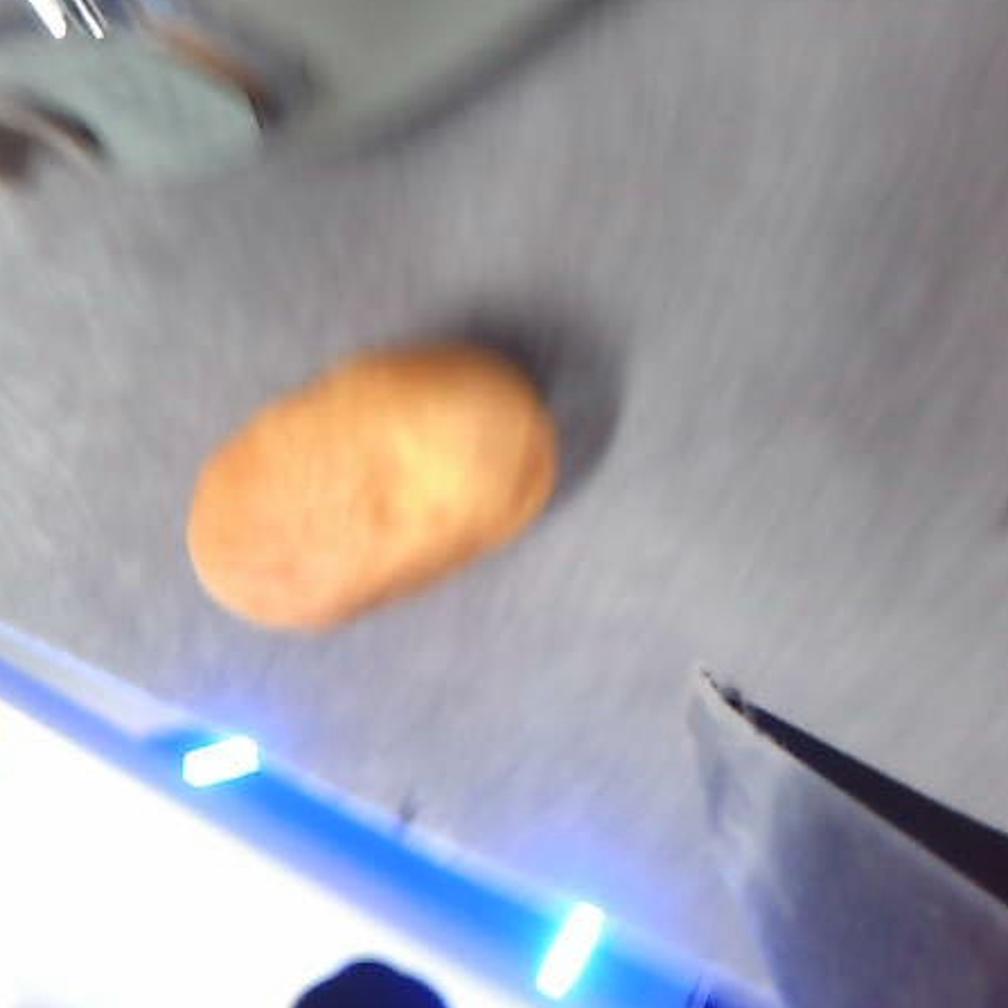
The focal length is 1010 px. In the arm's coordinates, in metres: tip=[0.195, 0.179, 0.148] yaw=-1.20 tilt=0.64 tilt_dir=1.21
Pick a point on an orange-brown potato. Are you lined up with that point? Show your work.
Orange-brown potato: at (411, 461)
Spot straight below the gripper: (639, 647)
Offset right in the image ≈ -0.038 m
Offset up in the image ≈ 0.043 m
Image right, in the arm's axes = (cos(yaw), sin(yaw)) = (cos(-1.20), sin(-1.20)) = (0.362, -0.932)
Image up, in the arm's axes = (-sin(yaw), cos(yaw)) = (0.932, 0.362)
Move = offset right * image right + offset up * image up = -0.038 * (0.362, -0.932) + 0.043 * (0.932, 0.362) = (0.026, 0.051) m
New position = tip + move = (0.195, 0.179) + (0.026, 0.051) = (0.221, 0.230) m
Length of the move = sqrt(0.026^2 + 0.051^2) = 0.057 m
Lined up (within 0.02 m)? 0.057 >= 0.02, so no
